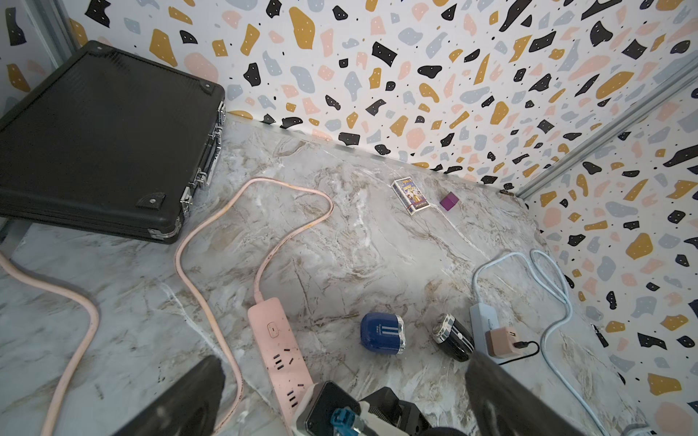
Estimate the true distance between the black shaver at <453, 338> and the surface at <107, 386>. [cm] Roughly is fine.
~46 centimetres
Estimate the true distance between the surface at <220, 421> and the surface at <601, 170>. [cm] Roughly is fine.
~102 centimetres
Estimate the true distance between the surface at <93, 169> and the surface at <270, 325>. [cm] Roughly is fine.
~28 centimetres
Estimate the true distance between the surface at <556, 358> and the surface at <87, 350>. [cm] Roughly is fine.
~79 centimetres
